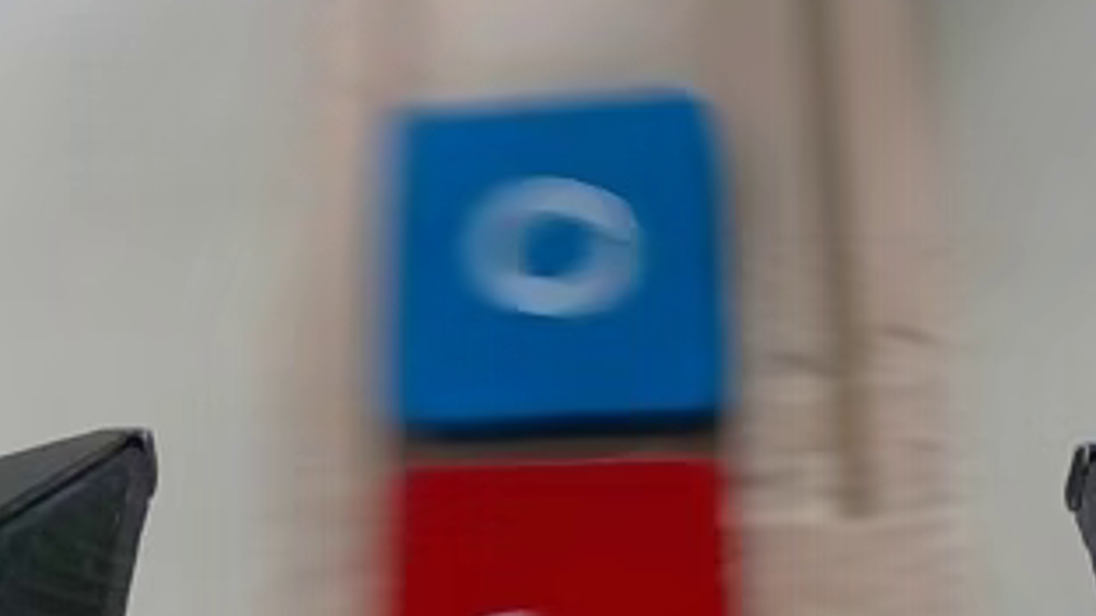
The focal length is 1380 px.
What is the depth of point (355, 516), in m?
0.143
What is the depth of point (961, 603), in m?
0.126
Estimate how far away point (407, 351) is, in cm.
14.3
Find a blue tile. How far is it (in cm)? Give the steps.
Location: (555, 257)
Edge pixels: (395, 271), (720, 254)
Size in the image = sqrt((720 - 395)**2 + (271 - 254)**2) = 325 px
Real size ~ 3.4 cm
Depth = focal length * real size / size in the image = 1380 * 3.4 / 325 = 14.4 cm
